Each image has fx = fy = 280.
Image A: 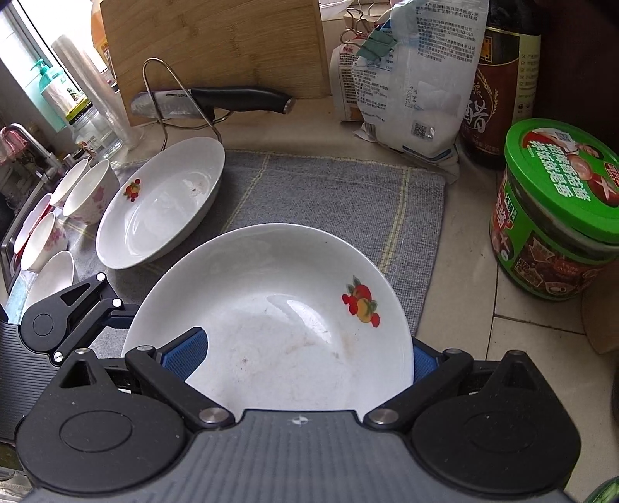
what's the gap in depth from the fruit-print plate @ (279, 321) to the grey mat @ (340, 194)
about 64 mm
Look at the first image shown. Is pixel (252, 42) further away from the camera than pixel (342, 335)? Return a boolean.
true
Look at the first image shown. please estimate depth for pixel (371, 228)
about 204 mm
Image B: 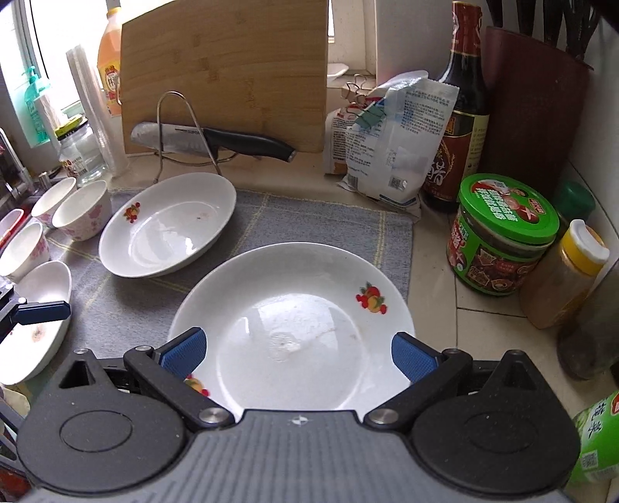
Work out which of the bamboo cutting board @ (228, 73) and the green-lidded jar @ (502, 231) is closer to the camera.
the green-lidded jar
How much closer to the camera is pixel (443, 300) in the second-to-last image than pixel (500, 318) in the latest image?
47 mm
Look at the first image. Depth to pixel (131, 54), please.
about 274 mm
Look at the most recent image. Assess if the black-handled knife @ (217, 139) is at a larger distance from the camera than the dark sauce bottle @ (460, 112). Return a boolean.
true
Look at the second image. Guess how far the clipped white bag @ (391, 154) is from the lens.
about 277 mm
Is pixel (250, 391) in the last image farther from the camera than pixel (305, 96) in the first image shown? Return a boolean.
false
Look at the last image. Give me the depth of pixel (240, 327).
about 234 mm
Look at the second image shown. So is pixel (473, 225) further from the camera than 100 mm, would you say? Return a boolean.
true
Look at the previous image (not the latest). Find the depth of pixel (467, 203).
about 193 mm
